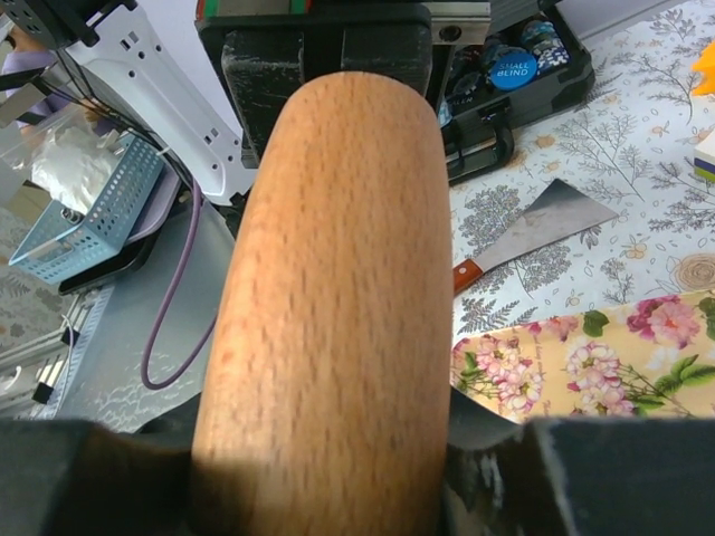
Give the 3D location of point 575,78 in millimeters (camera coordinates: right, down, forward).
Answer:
(236, -205, 535)

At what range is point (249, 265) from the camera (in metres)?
0.069

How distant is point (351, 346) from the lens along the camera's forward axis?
6.1 cm

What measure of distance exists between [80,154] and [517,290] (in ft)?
2.822

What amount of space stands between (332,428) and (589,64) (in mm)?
584

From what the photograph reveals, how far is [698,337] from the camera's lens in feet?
1.149

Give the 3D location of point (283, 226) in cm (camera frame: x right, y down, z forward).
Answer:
(-1.1, -0.6, 7.0)

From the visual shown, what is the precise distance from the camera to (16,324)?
1953mm

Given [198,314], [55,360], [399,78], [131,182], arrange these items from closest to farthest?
[399,78] → [198,314] → [55,360] → [131,182]

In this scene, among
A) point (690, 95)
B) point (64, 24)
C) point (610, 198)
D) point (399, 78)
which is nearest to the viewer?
point (399, 78)

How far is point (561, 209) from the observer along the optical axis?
0.482 meters

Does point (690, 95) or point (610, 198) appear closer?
point (610, 198)

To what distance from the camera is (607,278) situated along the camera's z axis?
414mm

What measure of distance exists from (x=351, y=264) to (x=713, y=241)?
1.410 feet

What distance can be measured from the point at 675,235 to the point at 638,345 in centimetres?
11.0

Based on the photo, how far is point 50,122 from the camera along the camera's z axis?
3.009 ft

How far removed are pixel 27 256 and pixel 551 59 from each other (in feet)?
2.818

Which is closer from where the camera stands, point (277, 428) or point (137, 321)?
point (277, 428)

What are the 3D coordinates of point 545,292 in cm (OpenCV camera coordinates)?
(16.5, 2.1, 43.3)

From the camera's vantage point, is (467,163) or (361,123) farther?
(467,163)

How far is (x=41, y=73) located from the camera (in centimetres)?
66.2

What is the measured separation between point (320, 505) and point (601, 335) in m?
0.382

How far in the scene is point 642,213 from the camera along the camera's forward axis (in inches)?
17.15
